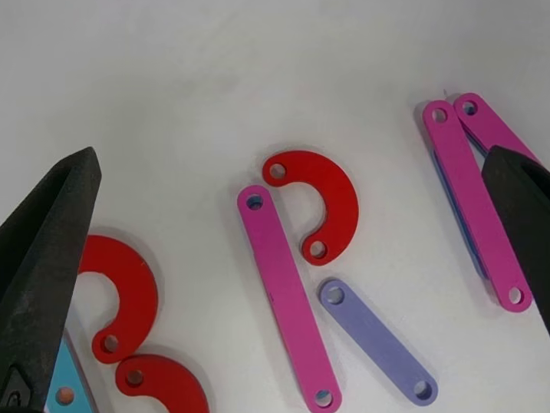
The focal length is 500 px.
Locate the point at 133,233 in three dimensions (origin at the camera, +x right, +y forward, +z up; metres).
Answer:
(-0.081, 0.280, -0.015)

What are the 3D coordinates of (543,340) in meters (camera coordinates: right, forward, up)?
(0.157, 0.299, -0.078)

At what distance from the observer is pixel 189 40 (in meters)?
0.297

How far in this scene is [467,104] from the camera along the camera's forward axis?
0.298m

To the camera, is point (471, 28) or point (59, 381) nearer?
point (59, 381)

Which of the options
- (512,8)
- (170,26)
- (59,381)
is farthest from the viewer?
(512,8)

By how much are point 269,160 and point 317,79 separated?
6.0 centimetres

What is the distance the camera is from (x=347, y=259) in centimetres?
29.1

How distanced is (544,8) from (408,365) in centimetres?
24.4

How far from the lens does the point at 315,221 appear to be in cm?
29.2

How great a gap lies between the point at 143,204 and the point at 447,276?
0.598 ft

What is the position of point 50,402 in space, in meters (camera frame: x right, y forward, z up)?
(-0.116, 0.255, -0.101)

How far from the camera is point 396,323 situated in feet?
0.953

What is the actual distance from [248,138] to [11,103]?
14.1 cm

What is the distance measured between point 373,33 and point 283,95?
7.2 centimetres

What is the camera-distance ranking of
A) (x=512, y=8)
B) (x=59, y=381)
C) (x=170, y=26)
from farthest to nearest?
(x=512, y=8) > (x=170, y=26) > (x=59, y=381)

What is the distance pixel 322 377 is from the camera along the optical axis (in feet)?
0.894

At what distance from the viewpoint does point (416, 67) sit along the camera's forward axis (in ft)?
1.014

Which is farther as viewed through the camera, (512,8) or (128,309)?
(512,8)

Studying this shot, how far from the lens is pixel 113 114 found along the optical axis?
11.31 inches

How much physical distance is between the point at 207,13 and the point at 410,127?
0.472 feet

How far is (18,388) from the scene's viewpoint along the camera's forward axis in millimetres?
76
